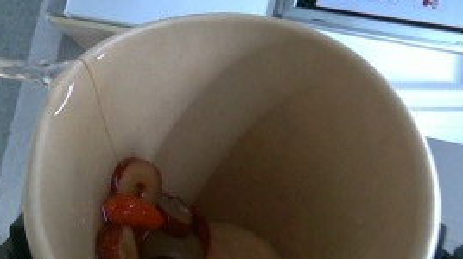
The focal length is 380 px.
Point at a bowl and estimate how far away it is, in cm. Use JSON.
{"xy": [230, 95], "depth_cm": 11.5}
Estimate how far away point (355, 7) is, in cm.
132.8
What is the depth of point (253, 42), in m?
0.095
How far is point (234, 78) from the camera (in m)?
0.108
